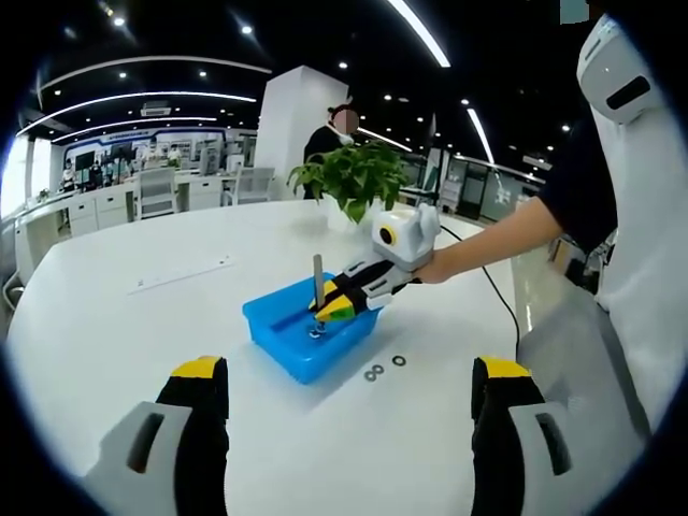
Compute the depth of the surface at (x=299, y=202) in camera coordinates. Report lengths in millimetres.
1252 millimetres
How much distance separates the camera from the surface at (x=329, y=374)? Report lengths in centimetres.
24.6 centimetres
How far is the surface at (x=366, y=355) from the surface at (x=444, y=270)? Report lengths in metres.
0.163 metres
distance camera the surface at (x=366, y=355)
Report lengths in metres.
0.285 metres
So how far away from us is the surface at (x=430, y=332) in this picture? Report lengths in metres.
0.344 metres
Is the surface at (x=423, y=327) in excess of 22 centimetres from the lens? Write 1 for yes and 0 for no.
1
